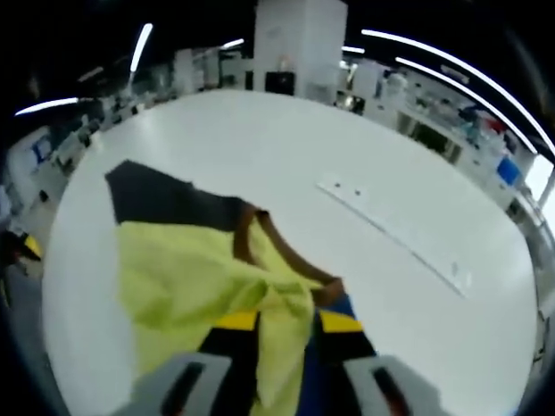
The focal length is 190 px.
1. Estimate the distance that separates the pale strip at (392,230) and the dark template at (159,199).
about 367 mm
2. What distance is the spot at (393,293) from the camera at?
about 167 mm
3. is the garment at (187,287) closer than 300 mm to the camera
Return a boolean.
true
